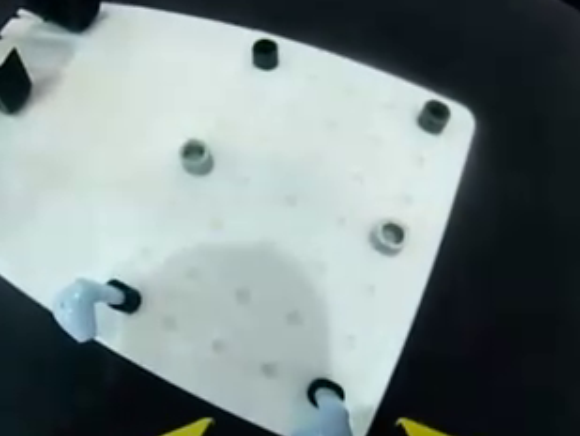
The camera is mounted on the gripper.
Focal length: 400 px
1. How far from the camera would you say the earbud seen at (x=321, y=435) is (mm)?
93 mm
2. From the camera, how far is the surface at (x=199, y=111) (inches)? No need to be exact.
7 in
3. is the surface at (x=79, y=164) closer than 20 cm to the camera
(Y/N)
Y
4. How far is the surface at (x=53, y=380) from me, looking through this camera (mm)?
132 mm
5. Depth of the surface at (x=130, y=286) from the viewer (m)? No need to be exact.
0.14 m
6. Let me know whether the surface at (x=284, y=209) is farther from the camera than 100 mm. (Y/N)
Y
